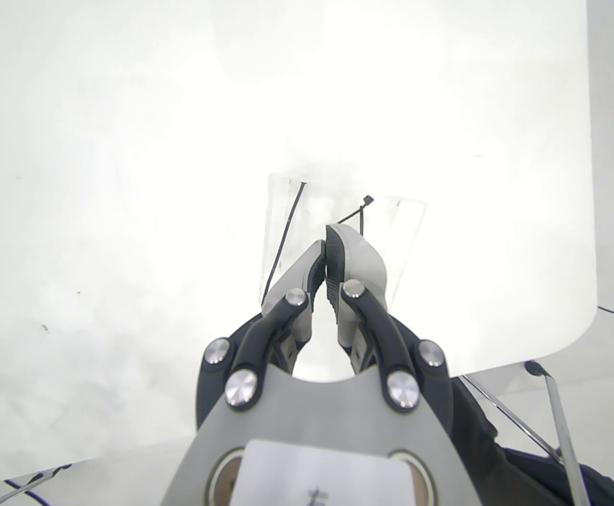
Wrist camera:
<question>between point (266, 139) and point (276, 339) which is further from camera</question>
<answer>Point (266, 139).</answer>
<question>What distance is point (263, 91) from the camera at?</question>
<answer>About 142 mm.</answer>
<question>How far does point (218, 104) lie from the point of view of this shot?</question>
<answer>About 146 mm.</answer>
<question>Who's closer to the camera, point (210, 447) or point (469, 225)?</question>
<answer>Point (210, 447).</answer>
